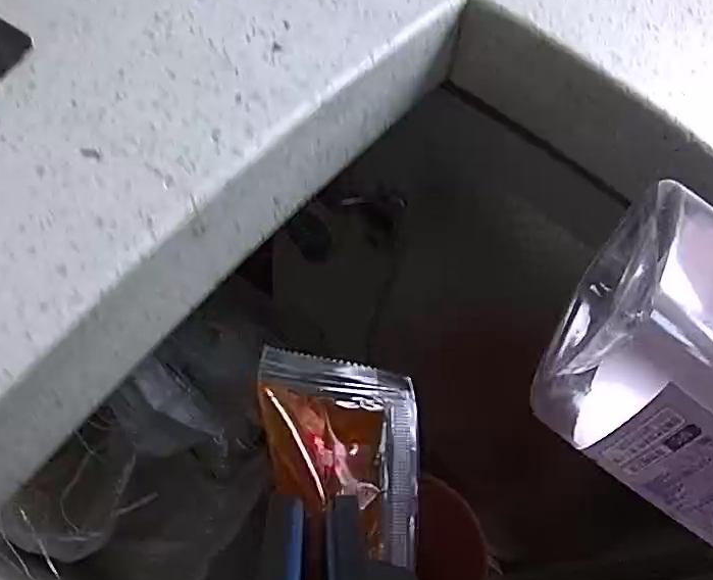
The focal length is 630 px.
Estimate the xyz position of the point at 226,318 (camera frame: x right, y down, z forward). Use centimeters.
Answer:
(-12.3, 2.6, 58.3)

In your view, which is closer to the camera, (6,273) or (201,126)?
(6,273)

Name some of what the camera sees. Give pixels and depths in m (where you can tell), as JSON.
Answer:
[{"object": "sauce packet", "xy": [342, 448], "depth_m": 0.130}, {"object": "clear plastic bottle", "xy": [708, 377]}]

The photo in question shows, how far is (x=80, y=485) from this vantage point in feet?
1.162

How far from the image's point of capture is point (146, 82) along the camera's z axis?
0.605 feet

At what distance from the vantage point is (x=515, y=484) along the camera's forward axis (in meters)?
0.582

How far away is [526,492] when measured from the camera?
1.891 ft

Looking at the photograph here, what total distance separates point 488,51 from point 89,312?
189 millimetres

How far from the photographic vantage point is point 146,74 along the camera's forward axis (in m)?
0.186

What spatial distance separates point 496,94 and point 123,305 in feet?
0.602

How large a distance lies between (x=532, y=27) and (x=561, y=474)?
0.399 meters

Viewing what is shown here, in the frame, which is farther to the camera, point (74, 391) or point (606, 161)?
point (606, 161)

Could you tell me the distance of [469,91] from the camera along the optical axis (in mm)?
267

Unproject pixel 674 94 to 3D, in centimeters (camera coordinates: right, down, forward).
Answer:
(12.8, -8.0, 21.7)

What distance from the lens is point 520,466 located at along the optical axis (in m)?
0.546

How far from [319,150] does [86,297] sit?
96 millimetres

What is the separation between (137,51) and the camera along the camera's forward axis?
0.628 ft

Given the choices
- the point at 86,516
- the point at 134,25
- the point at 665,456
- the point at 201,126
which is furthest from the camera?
the point at 86,516
